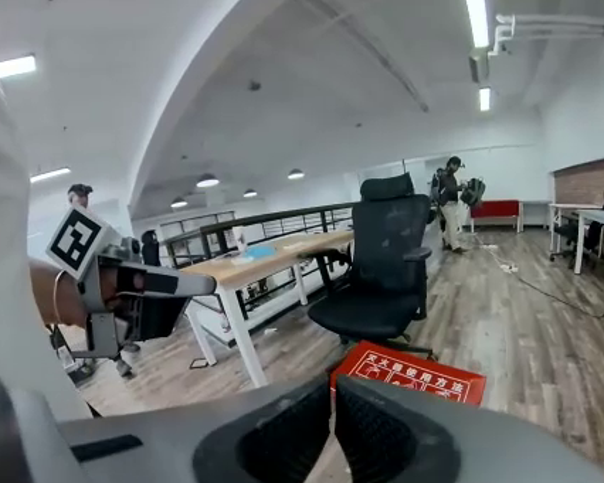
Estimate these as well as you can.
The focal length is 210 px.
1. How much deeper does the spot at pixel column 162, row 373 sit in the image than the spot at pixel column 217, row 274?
0.43 m
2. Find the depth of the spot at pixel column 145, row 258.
2.41 m
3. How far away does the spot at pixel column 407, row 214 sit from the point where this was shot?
1.17 m
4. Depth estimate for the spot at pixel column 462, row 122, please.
4.35 m
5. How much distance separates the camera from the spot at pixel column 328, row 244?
1.38 m
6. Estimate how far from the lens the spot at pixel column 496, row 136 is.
3.77 m
